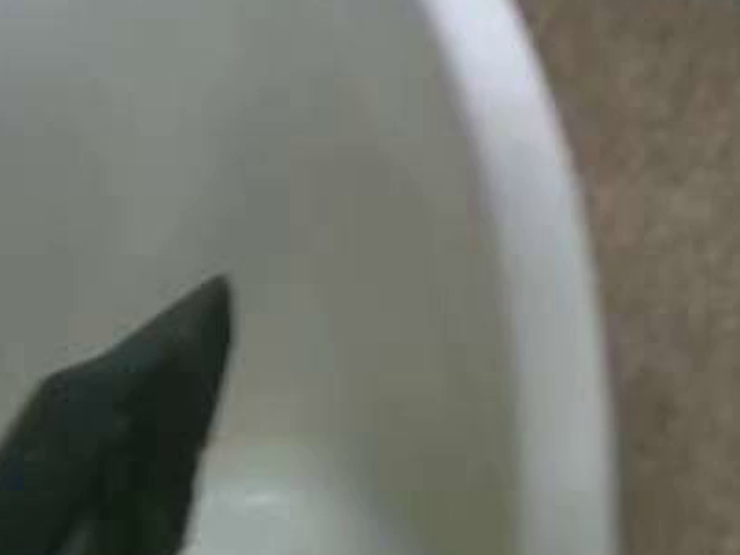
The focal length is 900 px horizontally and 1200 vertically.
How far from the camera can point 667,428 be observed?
363 millimetres

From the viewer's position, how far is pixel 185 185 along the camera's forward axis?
0.221 m

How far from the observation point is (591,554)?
0.103m

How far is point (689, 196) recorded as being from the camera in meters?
0.395

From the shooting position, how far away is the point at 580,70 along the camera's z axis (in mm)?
430

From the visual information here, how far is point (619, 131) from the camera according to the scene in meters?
0.415

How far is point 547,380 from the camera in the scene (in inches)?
4.36

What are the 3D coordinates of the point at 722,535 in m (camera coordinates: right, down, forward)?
(0.138, 0.076, 0.343)

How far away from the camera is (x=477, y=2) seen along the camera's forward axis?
130 mm

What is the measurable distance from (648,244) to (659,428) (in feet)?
0.213

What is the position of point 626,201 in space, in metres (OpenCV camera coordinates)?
(0.118, -0.026, 0.402)

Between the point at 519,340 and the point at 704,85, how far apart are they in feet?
1.110

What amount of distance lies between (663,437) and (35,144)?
10.05 inches

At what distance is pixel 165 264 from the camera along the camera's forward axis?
235 mm

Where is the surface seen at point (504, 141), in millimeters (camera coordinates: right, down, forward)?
(19, -14, 123)
